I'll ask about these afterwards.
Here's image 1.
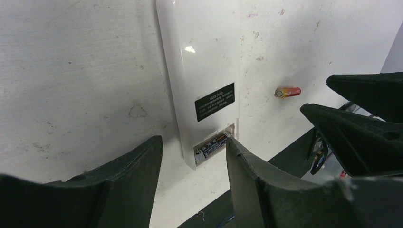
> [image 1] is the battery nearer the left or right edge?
right
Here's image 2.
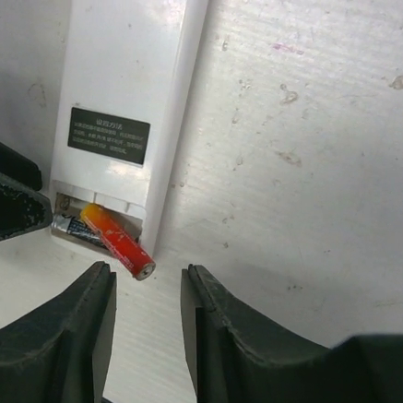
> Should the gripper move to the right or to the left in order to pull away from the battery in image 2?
right
